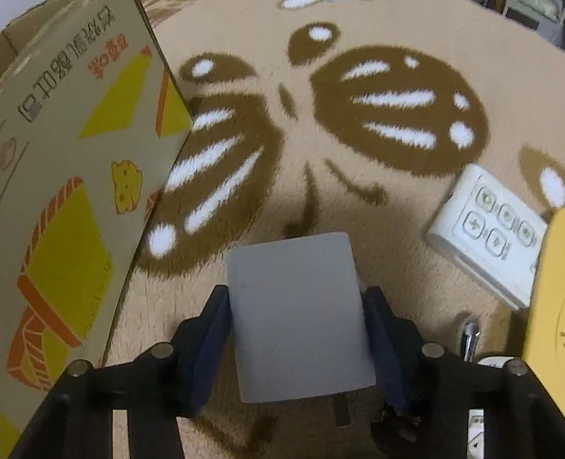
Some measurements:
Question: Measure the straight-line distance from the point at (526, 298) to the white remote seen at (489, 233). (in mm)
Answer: About 38 millimeters, straight-line.

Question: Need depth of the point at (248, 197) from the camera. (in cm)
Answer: Approximately 15.7 centimeters.

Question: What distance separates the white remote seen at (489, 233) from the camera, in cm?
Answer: I'd say 11.8 centimeters.

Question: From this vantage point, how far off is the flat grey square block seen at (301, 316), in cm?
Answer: 10.7 centimeters or so.

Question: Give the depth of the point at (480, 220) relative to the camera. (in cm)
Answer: The depth is 12.0 centimeters.

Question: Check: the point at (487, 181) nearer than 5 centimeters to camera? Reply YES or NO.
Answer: NO.

